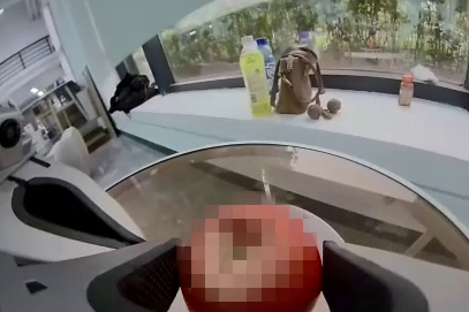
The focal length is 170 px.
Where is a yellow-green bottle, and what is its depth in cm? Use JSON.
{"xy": [251, 59], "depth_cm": 46.5}
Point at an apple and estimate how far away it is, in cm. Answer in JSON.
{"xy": [251, 265], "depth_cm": 6.5}
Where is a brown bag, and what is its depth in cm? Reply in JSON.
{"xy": [297, 62], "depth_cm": 43.1}
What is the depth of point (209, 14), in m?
0.86
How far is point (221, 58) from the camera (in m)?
1.04
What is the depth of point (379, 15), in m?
0.45
